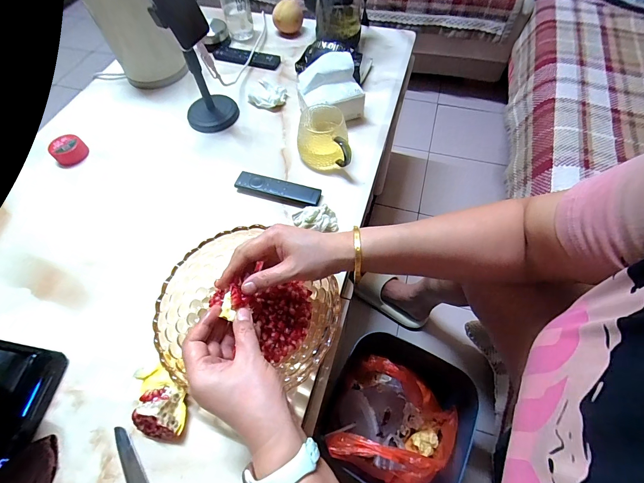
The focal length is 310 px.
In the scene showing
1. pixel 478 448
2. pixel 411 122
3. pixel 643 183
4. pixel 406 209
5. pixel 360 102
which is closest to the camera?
pixel 643 183

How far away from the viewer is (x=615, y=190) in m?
0.24

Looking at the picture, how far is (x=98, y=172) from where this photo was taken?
0.62m

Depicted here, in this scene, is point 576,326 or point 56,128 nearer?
point 576,326

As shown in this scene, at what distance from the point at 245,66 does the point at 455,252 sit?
69.8 cm

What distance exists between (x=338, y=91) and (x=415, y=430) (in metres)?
0.67

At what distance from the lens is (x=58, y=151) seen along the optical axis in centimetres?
60.3

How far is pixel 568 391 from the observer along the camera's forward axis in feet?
0.74

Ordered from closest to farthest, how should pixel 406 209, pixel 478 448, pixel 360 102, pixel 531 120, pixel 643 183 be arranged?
pixel 643 183 < pixel 360 102 < pixel 478 448 < pixel 531 120 < pixel 406 209

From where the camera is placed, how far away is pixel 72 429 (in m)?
0.39

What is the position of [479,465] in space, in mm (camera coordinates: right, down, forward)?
(359, 511, 698)

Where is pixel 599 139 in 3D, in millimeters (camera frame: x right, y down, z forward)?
(628, -230, 704)

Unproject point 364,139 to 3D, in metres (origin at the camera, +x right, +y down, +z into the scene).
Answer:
(0.088, -0.208, 0.630)

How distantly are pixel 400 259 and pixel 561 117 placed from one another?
27.70 inches

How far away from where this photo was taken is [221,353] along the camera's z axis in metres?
0.32

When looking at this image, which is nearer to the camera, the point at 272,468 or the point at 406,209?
the point at 272,468

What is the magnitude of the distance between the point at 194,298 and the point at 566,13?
4.588 feet

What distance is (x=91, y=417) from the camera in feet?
1.29

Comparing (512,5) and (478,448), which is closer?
(478,448)

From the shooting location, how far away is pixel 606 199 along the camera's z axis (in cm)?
24.8

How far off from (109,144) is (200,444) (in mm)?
617

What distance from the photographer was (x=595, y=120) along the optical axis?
2.426 feet

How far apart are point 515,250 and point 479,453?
2.022 ft
